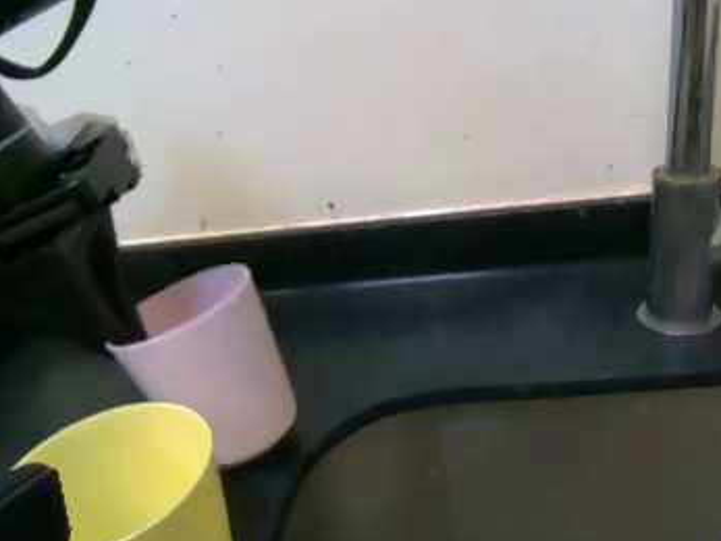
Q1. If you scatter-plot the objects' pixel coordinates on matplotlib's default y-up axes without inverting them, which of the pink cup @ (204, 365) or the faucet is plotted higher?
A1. the pink cup

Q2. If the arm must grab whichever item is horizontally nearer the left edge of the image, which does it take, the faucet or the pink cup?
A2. the pink cup

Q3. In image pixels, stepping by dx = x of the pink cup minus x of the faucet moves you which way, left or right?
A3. left

